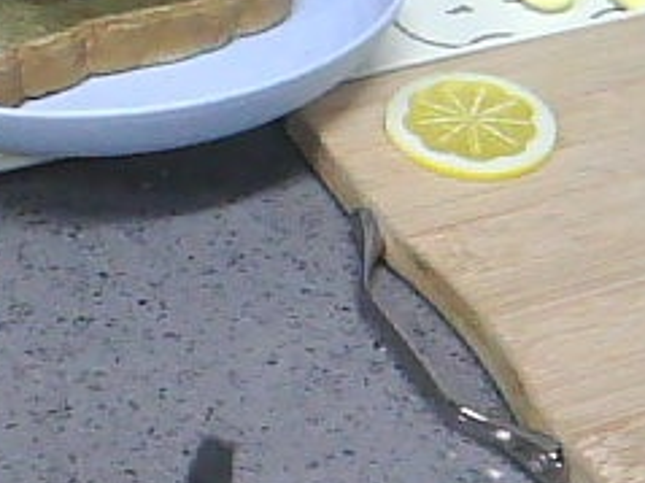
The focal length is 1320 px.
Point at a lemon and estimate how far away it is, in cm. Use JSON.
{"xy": [465, 125], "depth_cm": 44.6}
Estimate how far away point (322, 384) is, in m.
0.39
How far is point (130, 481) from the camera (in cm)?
36.0
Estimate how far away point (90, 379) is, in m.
0.39
